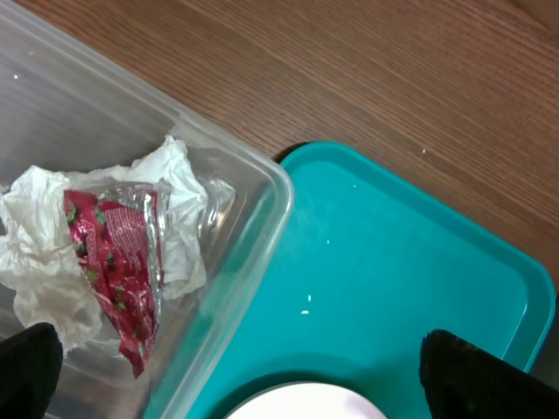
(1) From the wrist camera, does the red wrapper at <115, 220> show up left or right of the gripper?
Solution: left
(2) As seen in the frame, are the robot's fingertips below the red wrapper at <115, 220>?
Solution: yes
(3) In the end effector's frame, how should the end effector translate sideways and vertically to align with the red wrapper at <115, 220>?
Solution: left 3.1 in, then down 1.5 in
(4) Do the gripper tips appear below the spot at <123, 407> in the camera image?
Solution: no
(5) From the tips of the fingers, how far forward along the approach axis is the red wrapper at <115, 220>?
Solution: about 5.5 in
